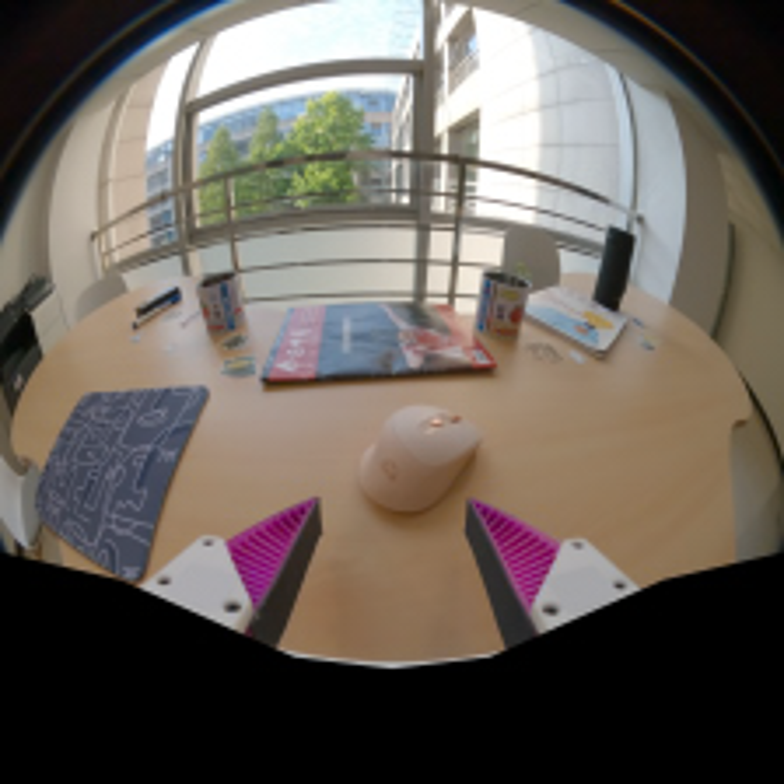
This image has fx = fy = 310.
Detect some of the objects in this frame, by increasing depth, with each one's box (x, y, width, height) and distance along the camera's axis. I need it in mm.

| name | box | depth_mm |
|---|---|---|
| beige computer mouse | [360, 406, 120, 105] | 215 |
| printed mug | [476, 270, 56, 66] | 395 |
| printed mug | [196, 273, 49, 59] | 408 |
| red and blue magazine | [262, 301, 235, 81] | 411 |
| white booklet | [525, 287, 101, 70] | 515 |
| black cylindrical speaker | [592, 228, 45, 84] | 552 |
| white chair | [500, 224, 60, 66] | 1246 |

